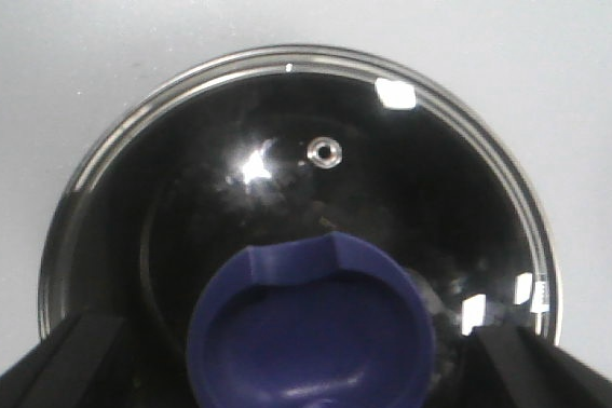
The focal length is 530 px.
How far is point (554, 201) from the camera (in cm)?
26.7
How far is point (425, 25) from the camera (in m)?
0.255
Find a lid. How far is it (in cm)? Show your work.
Location: (270, 146)
Edges: (41, 280), (556, 283)
Size in pixels = √((556 - 41)² + (283 - 280)²) = 515 px
True size ≈ 16.5 cm
Distance from the camera = focal length × true size / size in pixels = 530 × 16.5 / 515 = 17.0 cm
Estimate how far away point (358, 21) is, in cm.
25.2
